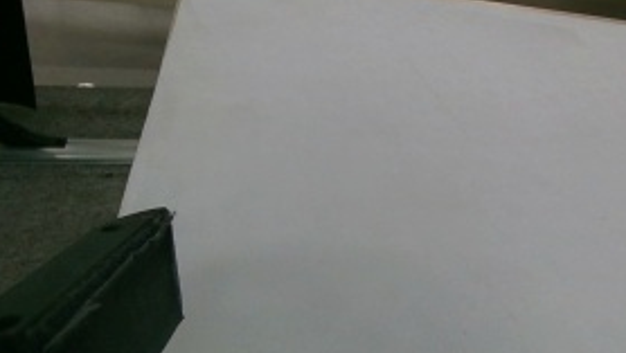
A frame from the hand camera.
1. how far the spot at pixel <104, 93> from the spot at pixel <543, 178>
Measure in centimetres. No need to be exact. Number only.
128
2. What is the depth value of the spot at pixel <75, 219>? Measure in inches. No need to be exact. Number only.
40
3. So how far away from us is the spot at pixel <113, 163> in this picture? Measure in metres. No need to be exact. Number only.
1.15
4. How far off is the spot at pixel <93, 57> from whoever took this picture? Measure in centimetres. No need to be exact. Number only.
131
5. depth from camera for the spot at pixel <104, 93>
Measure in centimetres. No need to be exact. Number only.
132
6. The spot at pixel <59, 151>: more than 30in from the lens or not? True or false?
True
